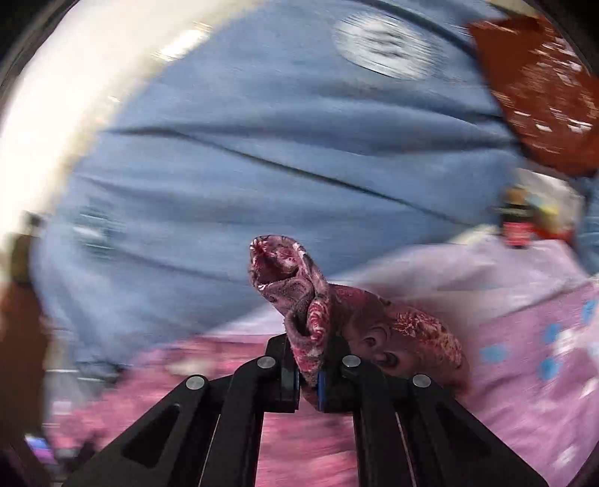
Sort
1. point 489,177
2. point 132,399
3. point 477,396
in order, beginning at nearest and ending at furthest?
1. point 477,396
2. point 489,177
3. point 132,399

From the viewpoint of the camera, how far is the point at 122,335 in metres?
0.351

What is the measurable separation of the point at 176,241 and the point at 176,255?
0.065 feet

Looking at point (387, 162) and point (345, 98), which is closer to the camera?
point (345, 98)

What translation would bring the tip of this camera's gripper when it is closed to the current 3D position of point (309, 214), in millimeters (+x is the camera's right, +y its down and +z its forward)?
(7, -83, 130)

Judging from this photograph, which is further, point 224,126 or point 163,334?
point 163,334

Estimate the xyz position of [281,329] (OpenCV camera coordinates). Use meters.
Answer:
(-0.028, 0.098, 0.294)

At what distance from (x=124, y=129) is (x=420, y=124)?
0.395 meters

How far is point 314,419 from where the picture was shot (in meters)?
0.200

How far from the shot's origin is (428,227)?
0.853 feet

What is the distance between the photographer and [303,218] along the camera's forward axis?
26.2 centimetres

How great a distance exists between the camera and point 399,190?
0.243 m

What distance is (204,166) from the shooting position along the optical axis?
0.799ft

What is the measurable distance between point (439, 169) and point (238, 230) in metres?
0.263

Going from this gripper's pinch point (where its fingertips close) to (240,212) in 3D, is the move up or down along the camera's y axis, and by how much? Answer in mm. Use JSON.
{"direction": "up", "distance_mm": 86}

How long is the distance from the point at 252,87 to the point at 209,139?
79 millimetres

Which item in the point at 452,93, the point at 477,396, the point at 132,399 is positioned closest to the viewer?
the point at 477,396

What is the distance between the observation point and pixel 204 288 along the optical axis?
307 millimetres

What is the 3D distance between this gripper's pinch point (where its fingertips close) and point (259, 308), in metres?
0.201

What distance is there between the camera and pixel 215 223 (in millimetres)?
270

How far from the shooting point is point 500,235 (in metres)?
0.240

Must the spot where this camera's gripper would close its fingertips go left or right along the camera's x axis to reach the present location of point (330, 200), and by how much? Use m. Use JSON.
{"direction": "right", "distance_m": 0.030}

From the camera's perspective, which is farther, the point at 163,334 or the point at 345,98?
the point at 163,334

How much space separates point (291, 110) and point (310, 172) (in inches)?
2.83

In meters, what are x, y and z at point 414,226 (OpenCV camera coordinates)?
(0.137, -0.035, 0.259)

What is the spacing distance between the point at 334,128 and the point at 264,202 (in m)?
0.114

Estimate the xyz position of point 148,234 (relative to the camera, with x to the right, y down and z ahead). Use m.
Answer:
(-0.221, -0.030, 0.278)
